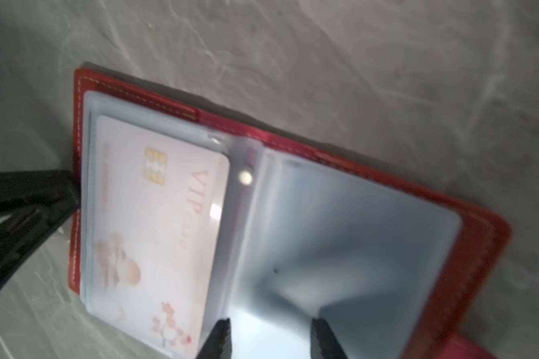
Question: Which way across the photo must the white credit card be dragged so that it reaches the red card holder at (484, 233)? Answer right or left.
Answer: right

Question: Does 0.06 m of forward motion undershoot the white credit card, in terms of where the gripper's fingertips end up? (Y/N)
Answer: N

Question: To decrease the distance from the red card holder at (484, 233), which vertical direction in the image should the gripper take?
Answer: up

